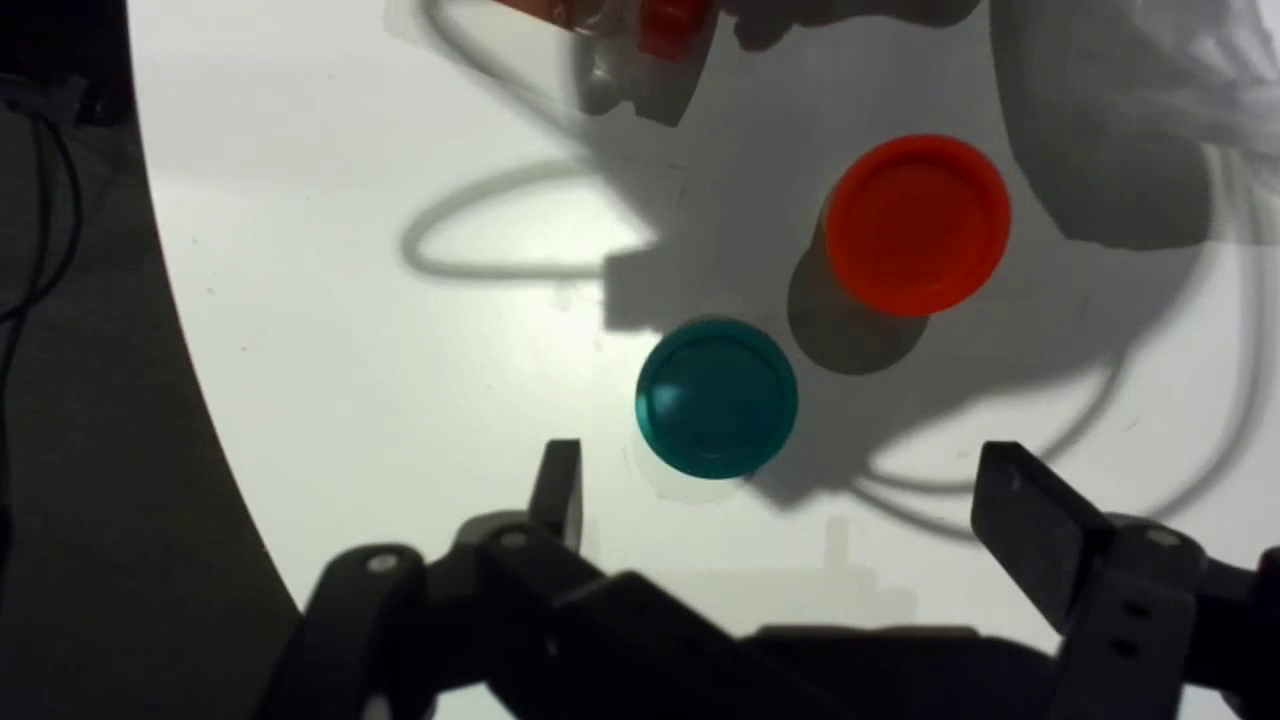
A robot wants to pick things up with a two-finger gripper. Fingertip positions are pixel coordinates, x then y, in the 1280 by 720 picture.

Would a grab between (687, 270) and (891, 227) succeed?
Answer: No

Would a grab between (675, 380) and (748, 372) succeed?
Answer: No

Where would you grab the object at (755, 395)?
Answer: [[609, 386], [817, 366]]

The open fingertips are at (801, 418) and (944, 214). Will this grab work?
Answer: No

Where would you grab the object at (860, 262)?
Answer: [[855, 328], [930, 105]]

